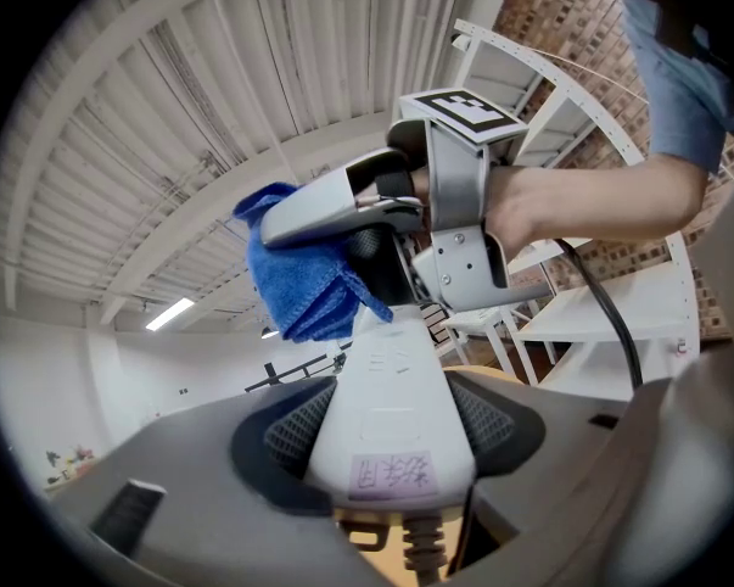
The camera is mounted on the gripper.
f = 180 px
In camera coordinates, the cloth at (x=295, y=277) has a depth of twelve centimetres.
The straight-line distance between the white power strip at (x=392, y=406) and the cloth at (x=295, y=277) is ten centimetres.
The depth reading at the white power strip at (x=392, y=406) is six centimetres.
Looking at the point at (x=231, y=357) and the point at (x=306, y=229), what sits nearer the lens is the point at (x=306, y=229).
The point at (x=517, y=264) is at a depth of seventy-seven centimetres.
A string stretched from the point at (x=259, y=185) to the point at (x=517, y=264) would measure two hundred four centimetres.
